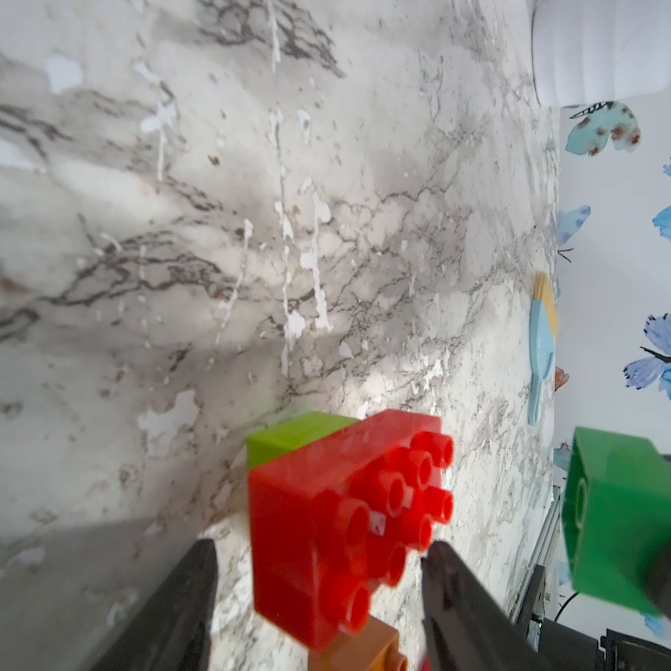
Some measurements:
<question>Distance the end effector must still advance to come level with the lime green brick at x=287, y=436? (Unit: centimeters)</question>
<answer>1.9 cm.</answer>
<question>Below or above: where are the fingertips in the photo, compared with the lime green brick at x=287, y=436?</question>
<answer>Below.</answer>
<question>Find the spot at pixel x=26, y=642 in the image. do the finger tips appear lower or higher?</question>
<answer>Higher.</answer>
